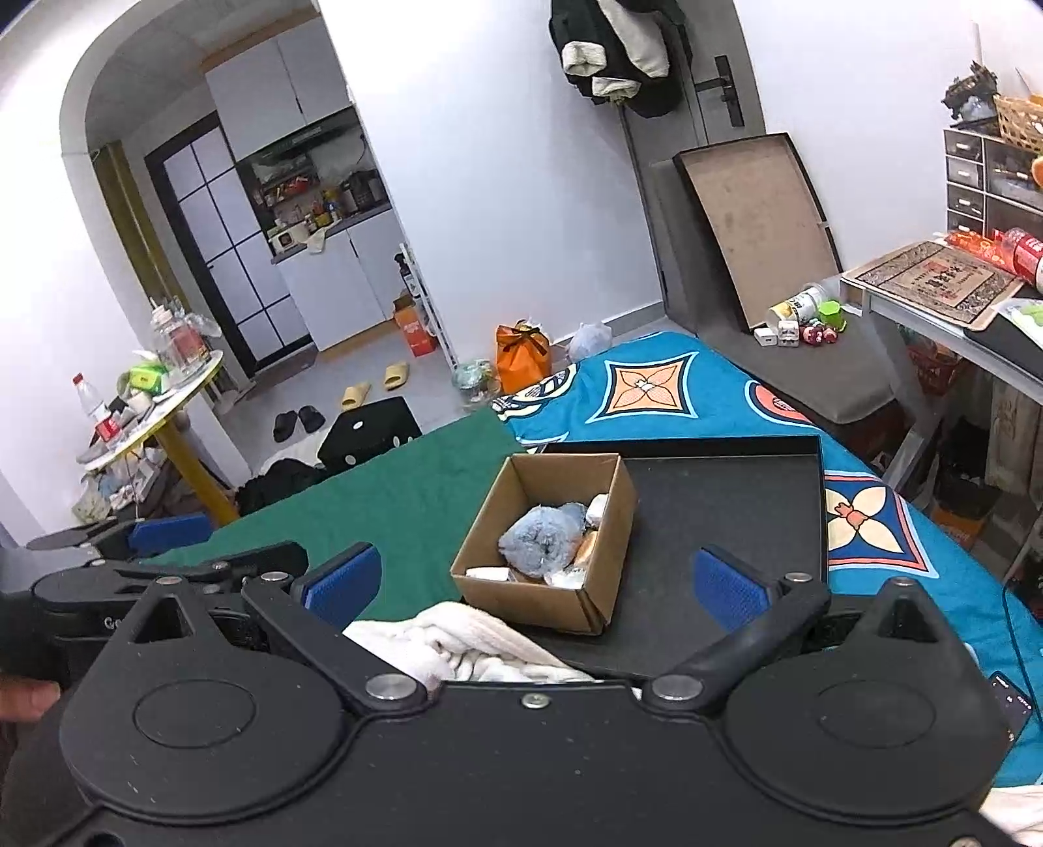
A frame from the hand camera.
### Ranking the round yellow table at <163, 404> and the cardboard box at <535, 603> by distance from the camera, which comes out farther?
the round yellow table

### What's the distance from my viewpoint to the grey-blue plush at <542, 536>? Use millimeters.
roughly 535 millimeters

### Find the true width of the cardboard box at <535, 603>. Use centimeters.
roughly 17.6 centimeters

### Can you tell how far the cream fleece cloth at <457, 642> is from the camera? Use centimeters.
roughly 43.6 centimeters

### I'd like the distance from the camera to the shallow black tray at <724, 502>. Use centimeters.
roughly 57.4 centimeters

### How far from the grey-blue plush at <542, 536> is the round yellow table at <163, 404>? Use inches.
roughly 42.2 inches

